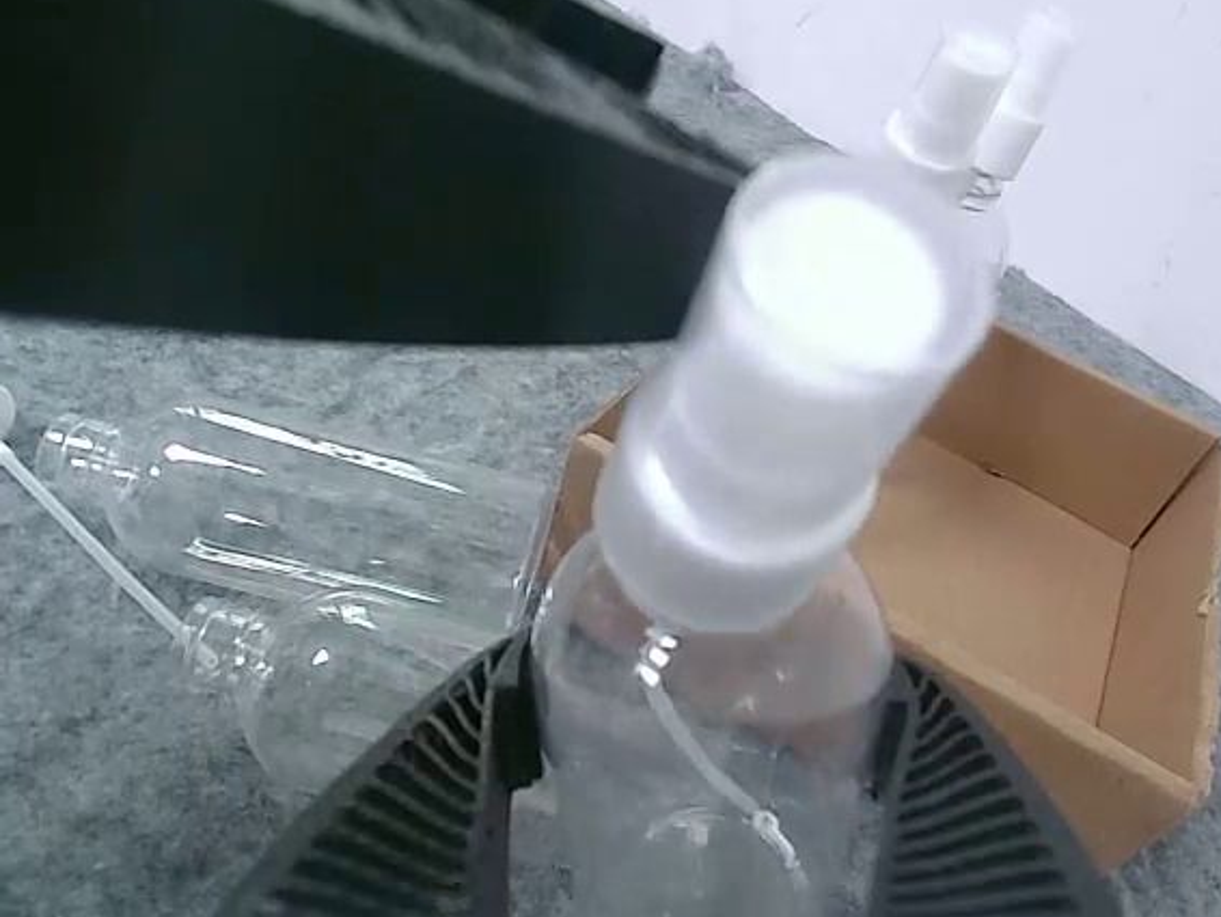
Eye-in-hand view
Longest side of the bottle @ x=218, y=495 — how long in cm? 12.7 centimetres
Not the pixel distance, the real one: how far is the cardboard box @ x=1043, y=538 from the bottle @ x=218, y=495 in cm? 25.7 centimetres
How far away from the viewer does the bottle @ x=218, y=495 sit in cm? 25.1 centimetres
